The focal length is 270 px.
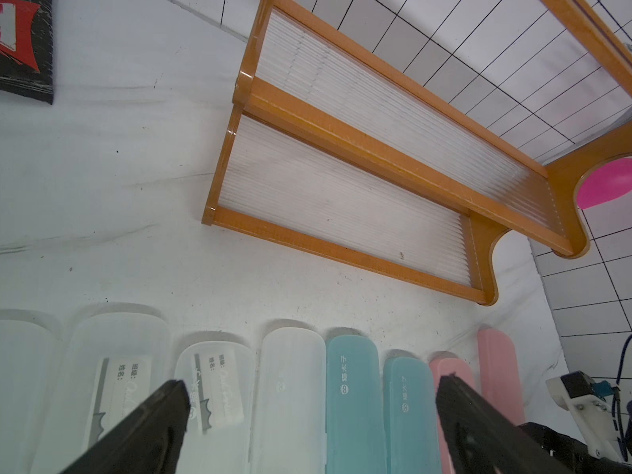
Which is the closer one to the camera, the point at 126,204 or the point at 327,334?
the point at 126,204

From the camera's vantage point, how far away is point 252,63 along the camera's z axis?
0.644ft

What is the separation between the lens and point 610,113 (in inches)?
24.10

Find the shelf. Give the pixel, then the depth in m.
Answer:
(322,245), 0.351 m

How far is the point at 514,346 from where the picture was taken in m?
0.520

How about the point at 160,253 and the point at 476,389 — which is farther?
the point at 476,389

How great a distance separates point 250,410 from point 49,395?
0.165m

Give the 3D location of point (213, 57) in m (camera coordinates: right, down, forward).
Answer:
(-0.156, -0.255, 0.397)

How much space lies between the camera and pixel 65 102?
0.275 m

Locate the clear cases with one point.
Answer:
(290, 390)

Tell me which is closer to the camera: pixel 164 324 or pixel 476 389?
pixel 164 324

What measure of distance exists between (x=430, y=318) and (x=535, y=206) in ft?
0.696

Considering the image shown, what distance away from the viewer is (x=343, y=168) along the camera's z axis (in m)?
0.443

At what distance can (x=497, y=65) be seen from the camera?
0.535 m

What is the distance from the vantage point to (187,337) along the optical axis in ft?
0.853

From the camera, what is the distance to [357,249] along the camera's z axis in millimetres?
399

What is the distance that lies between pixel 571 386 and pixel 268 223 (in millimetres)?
430

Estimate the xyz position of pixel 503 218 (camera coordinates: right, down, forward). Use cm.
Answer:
(22.1, -2.0, 32.8)

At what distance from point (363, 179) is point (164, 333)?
35.7 cm
